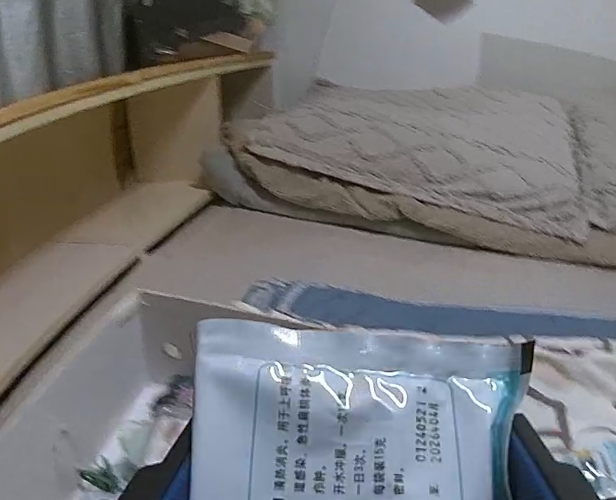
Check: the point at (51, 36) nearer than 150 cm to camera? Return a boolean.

true

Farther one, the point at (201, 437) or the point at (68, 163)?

That would be the point at (68, 163).

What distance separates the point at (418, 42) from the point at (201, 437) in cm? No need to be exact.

I'd say 118 cm.

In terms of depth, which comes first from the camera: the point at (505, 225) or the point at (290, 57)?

The point at (505, 225) is closer.

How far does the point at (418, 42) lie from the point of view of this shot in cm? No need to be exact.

I'd say 107 cm.

